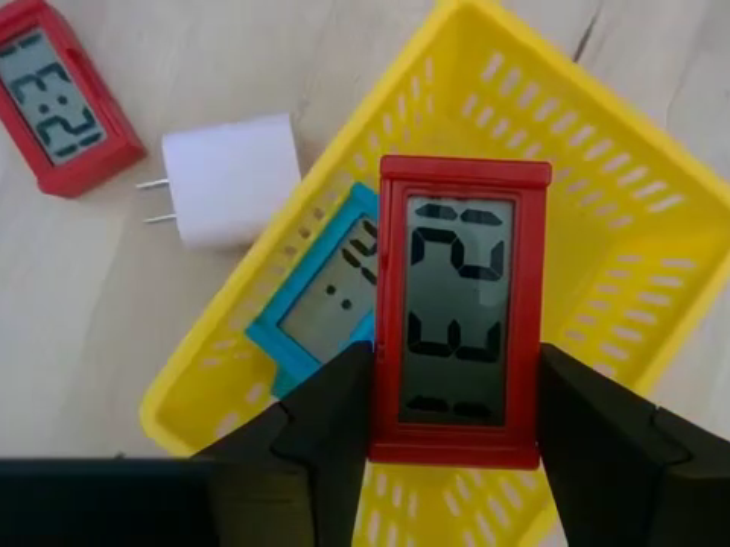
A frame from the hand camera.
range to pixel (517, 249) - 3.8 in
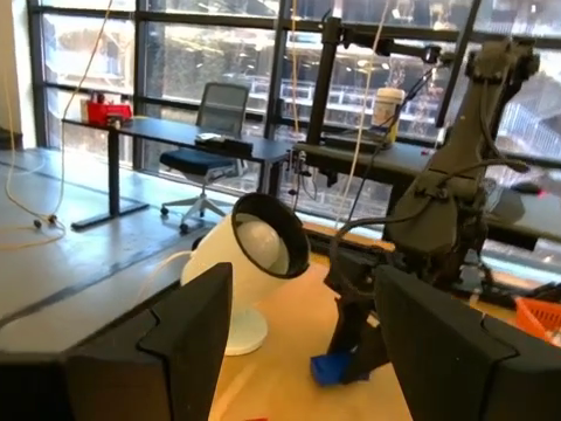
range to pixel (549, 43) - 113.2 in
